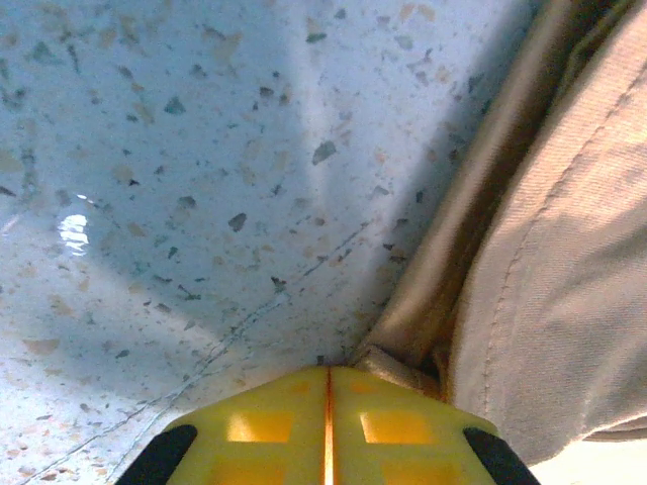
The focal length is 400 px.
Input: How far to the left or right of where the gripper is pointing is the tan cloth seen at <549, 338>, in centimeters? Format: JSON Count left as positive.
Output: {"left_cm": -5.2}
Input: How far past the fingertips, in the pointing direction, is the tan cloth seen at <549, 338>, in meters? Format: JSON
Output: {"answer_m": 0.005}
